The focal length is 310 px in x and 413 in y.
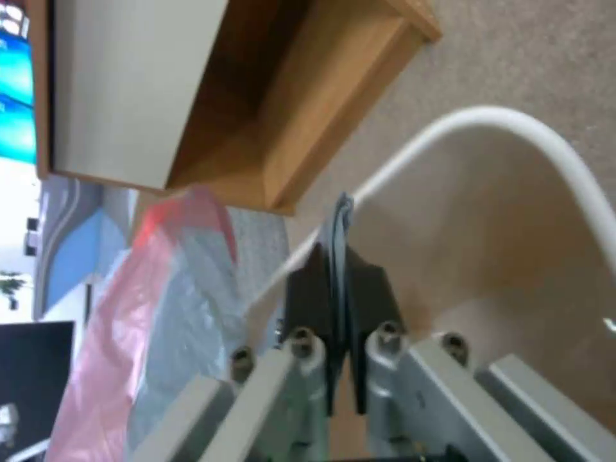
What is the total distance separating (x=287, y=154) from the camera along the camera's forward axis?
62.6 cm

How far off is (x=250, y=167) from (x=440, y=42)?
1.308 ft

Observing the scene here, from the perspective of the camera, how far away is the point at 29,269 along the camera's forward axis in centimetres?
435.1

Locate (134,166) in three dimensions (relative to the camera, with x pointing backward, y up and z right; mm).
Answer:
(-486, 75, -271)

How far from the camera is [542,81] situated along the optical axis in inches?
13.56

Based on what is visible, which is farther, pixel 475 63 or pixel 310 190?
pixel 310 190

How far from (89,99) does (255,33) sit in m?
0.425

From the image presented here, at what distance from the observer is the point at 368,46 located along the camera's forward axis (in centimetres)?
47.3

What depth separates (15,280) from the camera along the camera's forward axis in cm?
427.8

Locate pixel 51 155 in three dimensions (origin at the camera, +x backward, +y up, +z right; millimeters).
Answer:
(-422, 76, -348)

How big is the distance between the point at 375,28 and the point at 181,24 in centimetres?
27.1

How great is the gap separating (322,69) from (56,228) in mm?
5161

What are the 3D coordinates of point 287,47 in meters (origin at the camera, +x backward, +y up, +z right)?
(-0.646, 0.284, -0.043)

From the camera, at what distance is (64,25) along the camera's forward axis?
0.318m

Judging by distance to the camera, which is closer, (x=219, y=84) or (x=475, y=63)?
(x=475, y=63)

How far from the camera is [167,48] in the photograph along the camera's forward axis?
37.0 centimetres

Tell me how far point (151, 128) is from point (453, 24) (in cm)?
44.2

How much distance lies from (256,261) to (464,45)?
1.940 feet

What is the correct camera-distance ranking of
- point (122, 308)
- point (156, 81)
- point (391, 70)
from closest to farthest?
point (122, 308)
point (156, 81)
point (391, 70)

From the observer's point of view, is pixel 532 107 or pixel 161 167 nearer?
pixel 532 107

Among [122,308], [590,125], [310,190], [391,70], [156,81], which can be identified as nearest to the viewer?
[122,308]

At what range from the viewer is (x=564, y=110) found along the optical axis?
0.327 meters

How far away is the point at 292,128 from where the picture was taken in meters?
0.619
